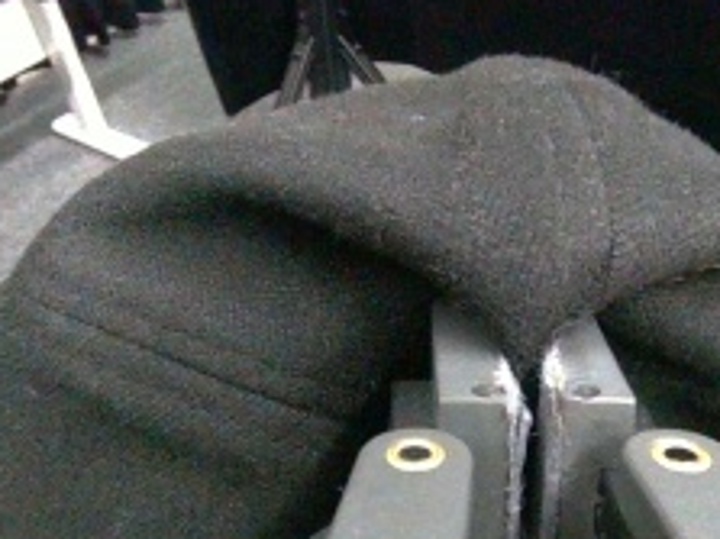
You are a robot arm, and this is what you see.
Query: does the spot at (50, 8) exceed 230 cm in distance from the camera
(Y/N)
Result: N
